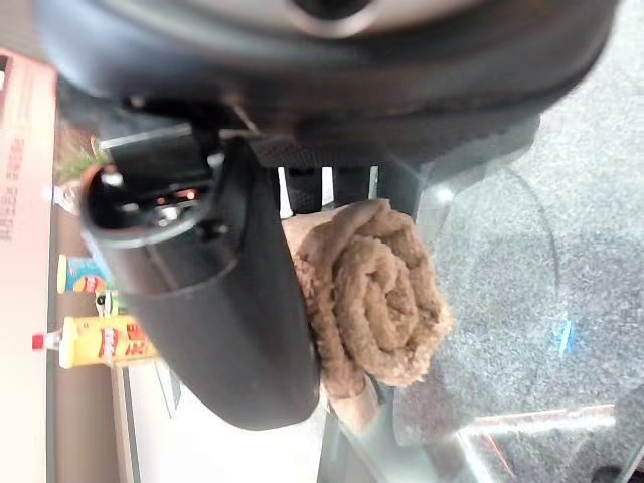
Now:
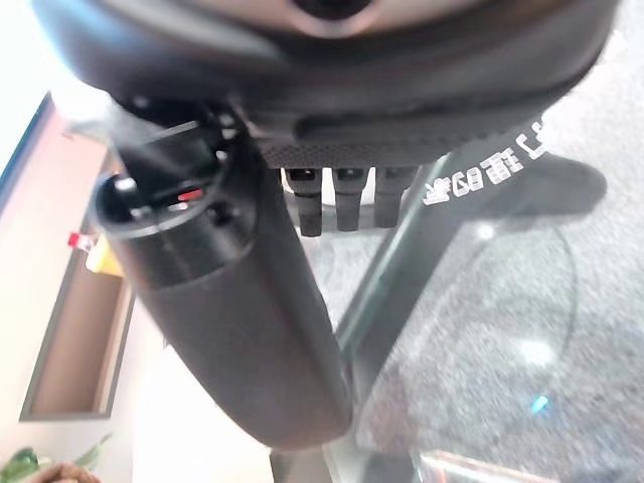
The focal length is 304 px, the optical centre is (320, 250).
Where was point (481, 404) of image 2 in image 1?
[501, 359]
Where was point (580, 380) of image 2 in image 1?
[583, 303]
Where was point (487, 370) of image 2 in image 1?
[495, 324]
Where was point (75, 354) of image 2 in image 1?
[85, 461]
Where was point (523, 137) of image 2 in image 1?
hidden
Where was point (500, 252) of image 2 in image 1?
[464, 207]
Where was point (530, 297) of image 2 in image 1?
[508, 240]
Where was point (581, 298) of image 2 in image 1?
[553, 225]
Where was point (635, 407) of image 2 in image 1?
[642, 309]
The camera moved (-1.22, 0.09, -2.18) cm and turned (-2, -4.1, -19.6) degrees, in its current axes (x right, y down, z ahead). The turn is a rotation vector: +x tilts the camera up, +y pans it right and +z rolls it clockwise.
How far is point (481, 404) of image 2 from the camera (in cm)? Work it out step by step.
Same point in image 1: (501, 359)
Lens distortion: small
With the camera's turn undone = (501, 359) rotated by (2, 4.1, 19.6) degrees = (481, 411)
Disparity in y = 411 - 404 = 7 px, too small to triangulate
Depth: about 52.7 cm
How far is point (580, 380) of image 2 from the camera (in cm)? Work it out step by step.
Same point in image 1: (583, 303)
Lens distortion: small
With the camera's turn undone = (583, 303) rotated by (2, 4.1, 19.6) degrees = (586, 389)
Disparity in y = 389 - 380 = 9 px, too small to triangulate
Depth: about 45.7 cm
